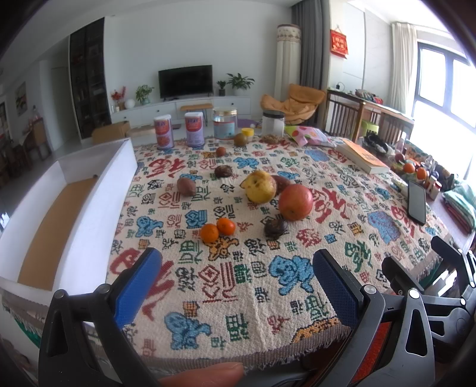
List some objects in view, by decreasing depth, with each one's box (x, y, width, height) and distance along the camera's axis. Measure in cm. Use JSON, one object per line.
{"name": "black television", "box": [159, 65, 54, 34], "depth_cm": 241.8}
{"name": "clear jar", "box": [261, 110, 24, 27], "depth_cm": 61.6}
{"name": "clear jar", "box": [213, 107, 24, 33], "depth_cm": 59.9}
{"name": "pink and white can", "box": [184, 112, 21, 35], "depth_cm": 56.8}
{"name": "pink and white can", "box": [154, 115, 20, 35], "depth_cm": 56.3}
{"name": "orange book", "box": [337, 139, 52, 35], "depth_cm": 50.7}
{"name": "brown potato", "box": [272, 175, 20, 21], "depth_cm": 38.8}
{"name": "brown potato", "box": [177, 177, 19, 20], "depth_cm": 38.1}
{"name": "yellow pear", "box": [240, 170, 37, 34], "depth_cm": 35.0}
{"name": "red apple", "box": [278, 184, 35, 37], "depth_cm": 30.9}
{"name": "small orange tangerine", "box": [217, 218, 19, 17], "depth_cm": 30.1}
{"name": "small orange tangerine", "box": [200, 224, 19, 19], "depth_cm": 29.3}

